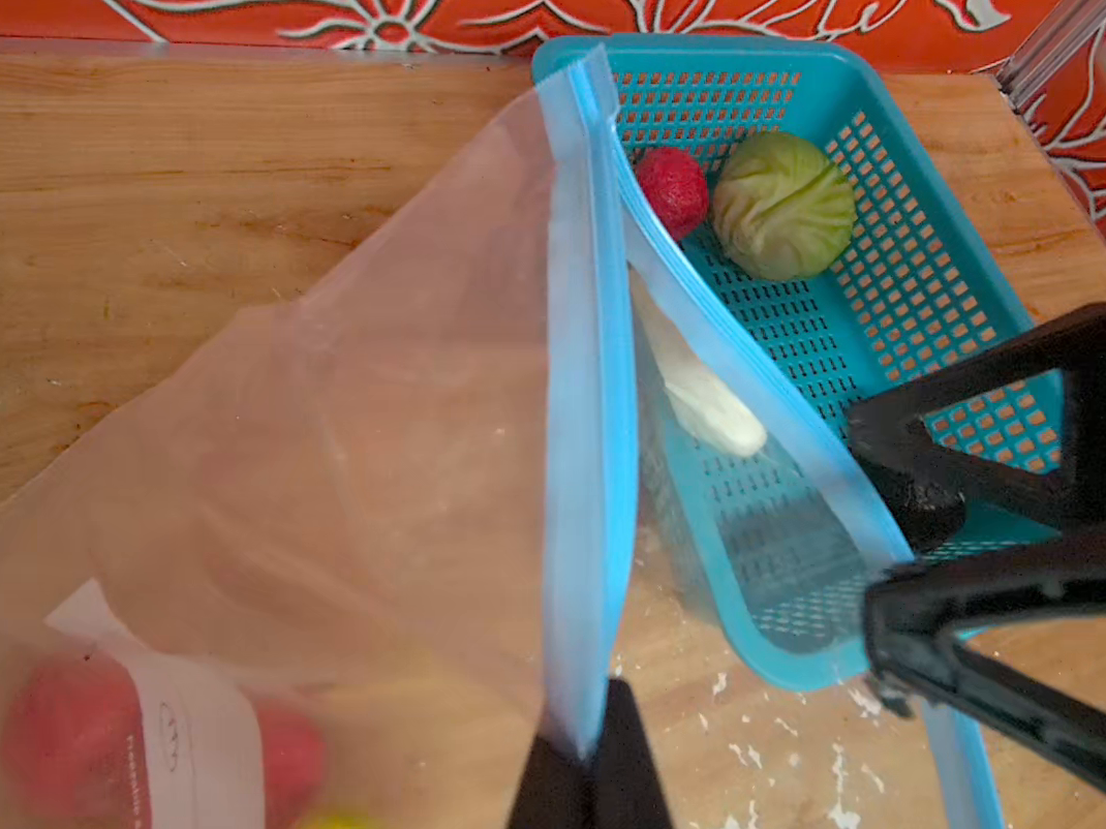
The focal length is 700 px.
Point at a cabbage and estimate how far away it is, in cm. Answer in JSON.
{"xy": [784, 196], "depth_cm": 45.4}
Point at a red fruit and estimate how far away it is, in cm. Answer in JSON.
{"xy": [666, 171], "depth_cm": 46.6}
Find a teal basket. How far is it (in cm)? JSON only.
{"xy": [914, 304], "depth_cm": 47.2}
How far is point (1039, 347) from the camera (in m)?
0.203
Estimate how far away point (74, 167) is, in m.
0.415
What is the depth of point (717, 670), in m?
0.377
